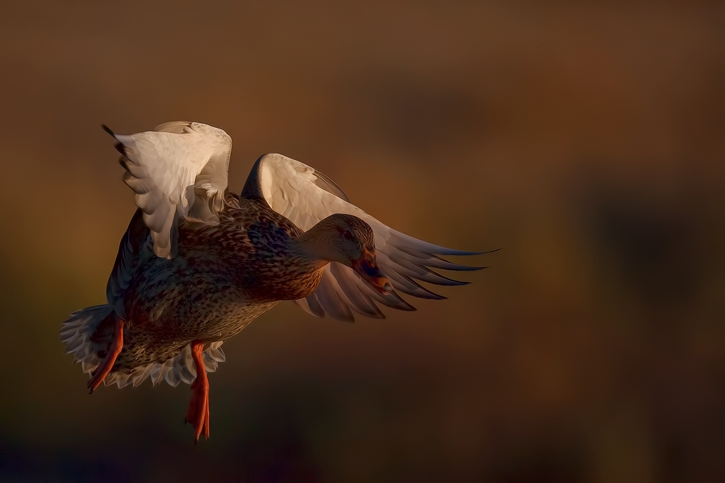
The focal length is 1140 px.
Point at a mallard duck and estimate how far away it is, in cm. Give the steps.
Pixel: (231, 261)
Endpoints: (63, 325), (475, 252)
Size in pixels = √((475 − 63)² + (325 − 252)²) = 418 px
Actual size ≈ 49.0 cm
Depth = focal length × actual size ÷ size in pixels = 1140 × 49.0 ÷ 418 = 133.6 cm
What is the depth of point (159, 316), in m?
1.337
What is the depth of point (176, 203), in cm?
123.7
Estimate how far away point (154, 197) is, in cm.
121.1
